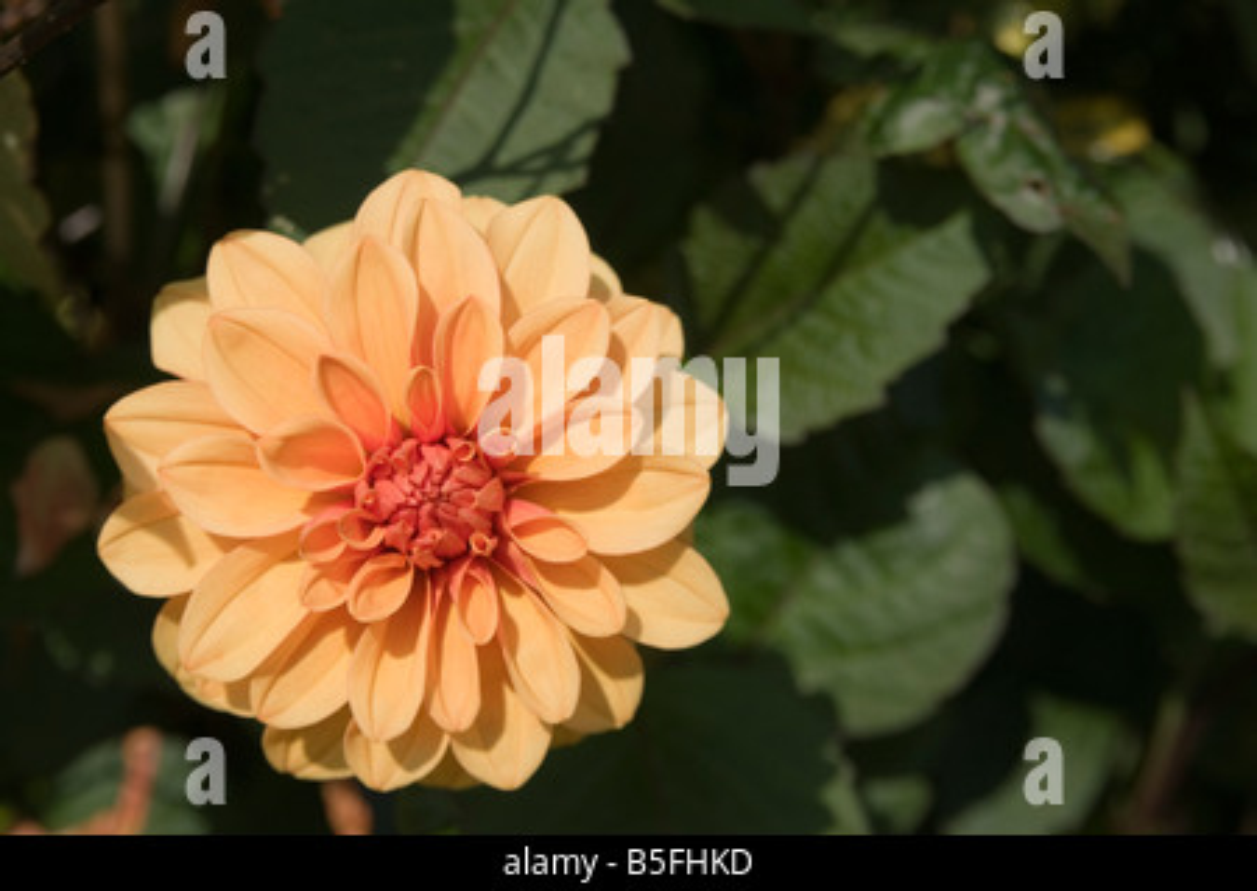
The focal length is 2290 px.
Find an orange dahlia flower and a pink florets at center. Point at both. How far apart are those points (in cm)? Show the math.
Orange dahlia flower: at (412, 490), depth ≈ 35.0 cm
Pink florets at center: at (431, 501), depth ≈ 34.9 cm
Gap in the image plane ≈ 0.3 cm
Depth gap = 35.0 − 34.9 = 0.1 cm
Straight-line distance = √(gap in the image plane² + depth gap²) = √(0.3² + 0.1²) = 0.3 cm
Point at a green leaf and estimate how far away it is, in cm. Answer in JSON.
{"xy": [669, 769], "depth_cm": 42.4}
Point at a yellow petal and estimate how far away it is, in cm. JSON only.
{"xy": [629, 501], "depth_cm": 34.4}
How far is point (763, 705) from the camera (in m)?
0.434
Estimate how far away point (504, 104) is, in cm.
38.3
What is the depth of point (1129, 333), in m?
0.475
